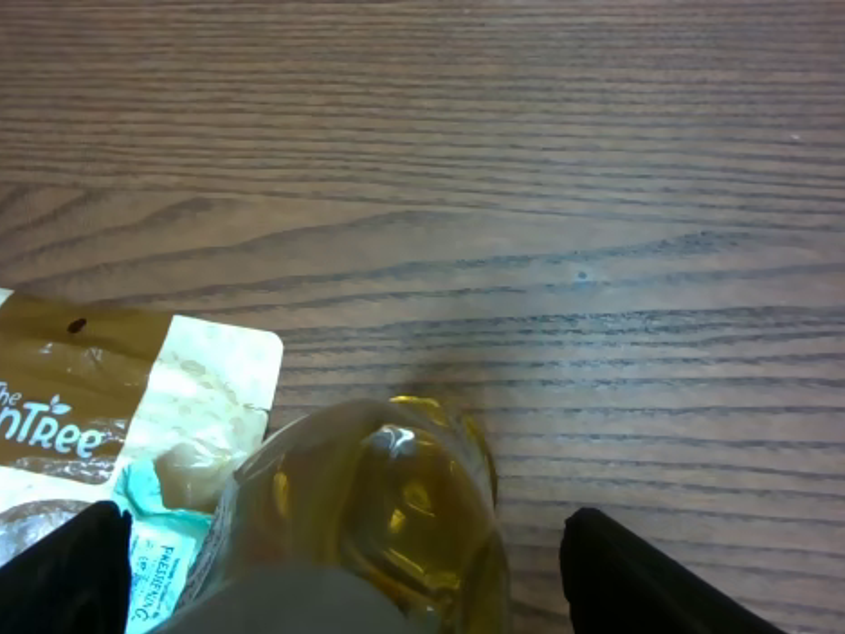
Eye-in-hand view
How far should the end effector advance along its axis to be level with the Pantree pouch?
Answer:
About 0.101 meters
Verify: TCP axis passes within 0.049 meters of the Pantree pouch.
Answer:
No
How far must I push the gripper forward so the fingertips line up with the teal packet?
Answer:
About 0.052 meters
Which way is the teal packet from the fingertips, left or right, and how far?
Answer:
0.054 meters to the left
